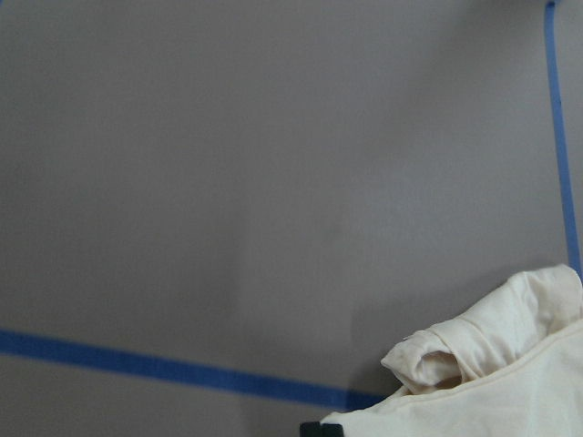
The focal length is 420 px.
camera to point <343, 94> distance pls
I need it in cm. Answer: 28.8 centimeters from the camera.
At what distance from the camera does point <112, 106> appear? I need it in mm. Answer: I'd say 243 millimeters.
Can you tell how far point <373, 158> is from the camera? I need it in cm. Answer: It's about 27.6 centimeters away.
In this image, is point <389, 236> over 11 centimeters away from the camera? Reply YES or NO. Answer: YES.
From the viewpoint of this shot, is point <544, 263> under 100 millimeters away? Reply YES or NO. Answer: NO.
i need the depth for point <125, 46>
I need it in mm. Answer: Close to 258 millimeters.
